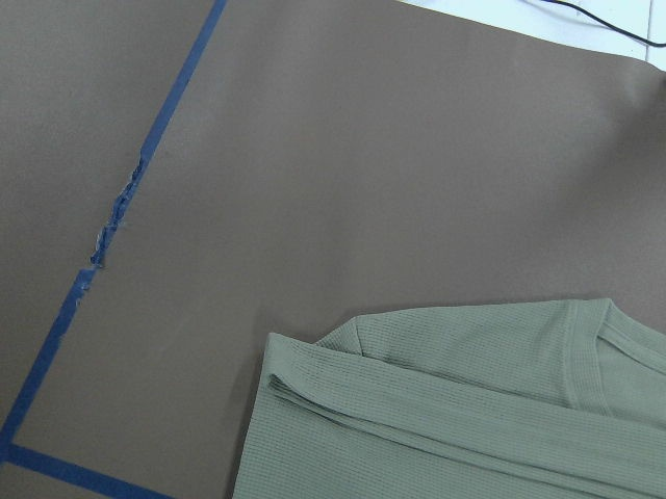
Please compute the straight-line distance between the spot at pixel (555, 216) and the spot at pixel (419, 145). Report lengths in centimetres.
10.8 centimetres
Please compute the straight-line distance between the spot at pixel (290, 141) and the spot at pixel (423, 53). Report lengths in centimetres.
13.2 centimetres
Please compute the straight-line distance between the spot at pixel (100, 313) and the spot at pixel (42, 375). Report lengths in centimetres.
4.8 centimetres
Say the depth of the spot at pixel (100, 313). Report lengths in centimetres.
30.4 centimetres
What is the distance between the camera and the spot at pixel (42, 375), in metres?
0.290 metres
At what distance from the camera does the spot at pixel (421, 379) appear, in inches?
11.8 inches
